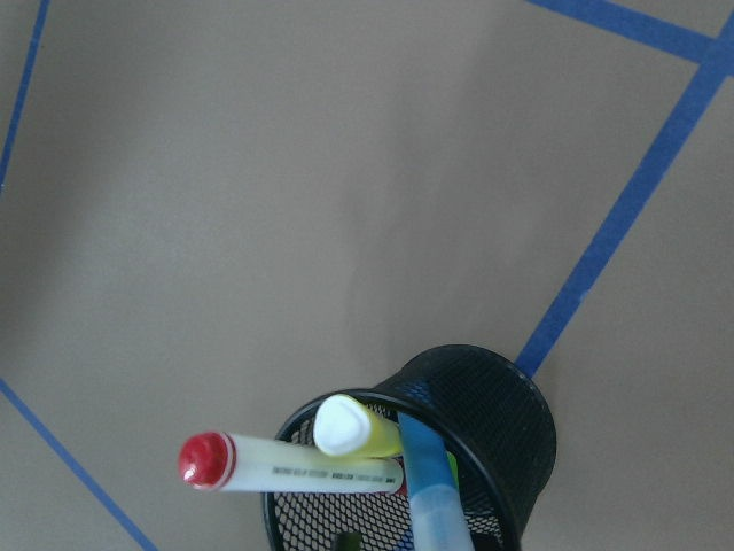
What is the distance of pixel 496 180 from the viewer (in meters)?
0.24

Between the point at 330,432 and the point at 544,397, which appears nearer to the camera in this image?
the point at 330,432

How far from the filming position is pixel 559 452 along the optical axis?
0.23 metres

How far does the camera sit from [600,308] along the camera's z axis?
22.2 cm

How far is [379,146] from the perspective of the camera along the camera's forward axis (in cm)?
26.2

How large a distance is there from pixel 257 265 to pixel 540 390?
0.17m

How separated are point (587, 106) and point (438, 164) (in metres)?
0.07

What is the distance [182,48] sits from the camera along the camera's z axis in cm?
31.5

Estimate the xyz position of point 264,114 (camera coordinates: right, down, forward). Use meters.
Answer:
(-0.057, -0.088, 0.292)

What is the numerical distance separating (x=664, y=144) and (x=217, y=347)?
0.26m

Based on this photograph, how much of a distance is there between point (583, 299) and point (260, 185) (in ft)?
0.58

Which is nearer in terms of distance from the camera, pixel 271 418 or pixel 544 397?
pixel 544 397

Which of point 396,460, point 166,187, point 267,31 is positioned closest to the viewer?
point 396,460

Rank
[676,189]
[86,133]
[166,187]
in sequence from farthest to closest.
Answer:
[86,133] > [166,187] > [676,189]

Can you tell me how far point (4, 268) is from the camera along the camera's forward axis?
41.5 cm

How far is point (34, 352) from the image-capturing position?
405mm

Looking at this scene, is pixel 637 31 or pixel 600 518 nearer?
pixel 637 31

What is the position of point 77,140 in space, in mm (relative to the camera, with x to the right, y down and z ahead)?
(-199, -91, 363)

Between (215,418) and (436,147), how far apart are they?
0.21 meters

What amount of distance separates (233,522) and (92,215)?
224 mm

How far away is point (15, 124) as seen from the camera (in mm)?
394

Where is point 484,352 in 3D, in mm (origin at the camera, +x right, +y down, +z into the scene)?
(54, 37, 244)

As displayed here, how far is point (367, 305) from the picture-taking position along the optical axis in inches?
10.68
